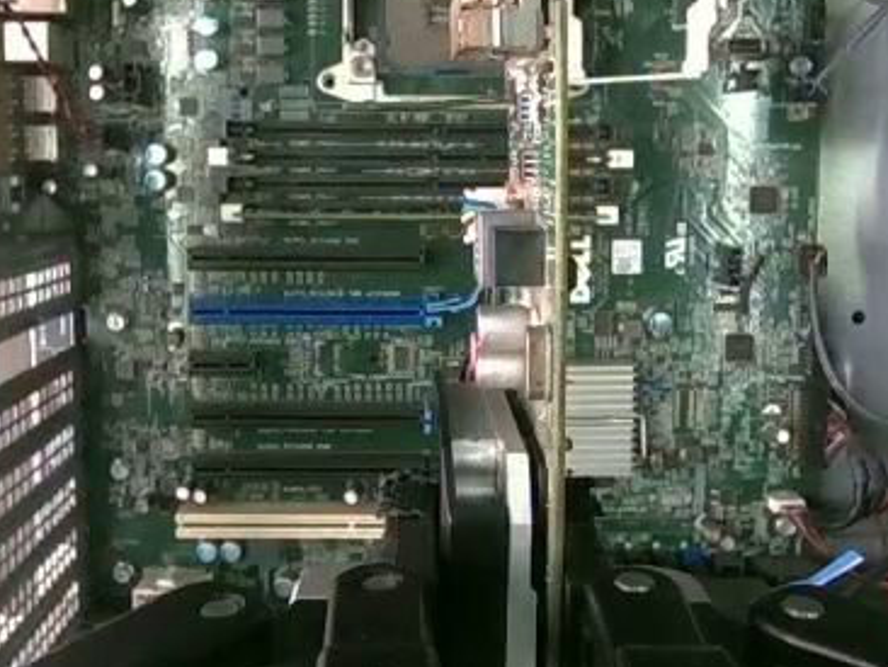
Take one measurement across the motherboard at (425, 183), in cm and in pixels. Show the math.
Physical span ≈ 30.0 cm
Edge pixels: (32, 183), (814, 183)
Span in the image = 814 − 32 = 782 px
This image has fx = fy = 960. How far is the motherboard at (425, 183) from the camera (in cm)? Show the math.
Distance = focal length × physical span / span in the image = 960 × 30.0 / 782 = 36.8 cm
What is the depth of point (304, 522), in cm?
36.5
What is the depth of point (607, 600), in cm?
10.6
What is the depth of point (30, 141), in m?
0.348
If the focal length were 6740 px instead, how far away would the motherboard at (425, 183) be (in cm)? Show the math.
Distance = focal length × physical span / span in the image = 6740 × 30.0 / 782 = 258.6 cm
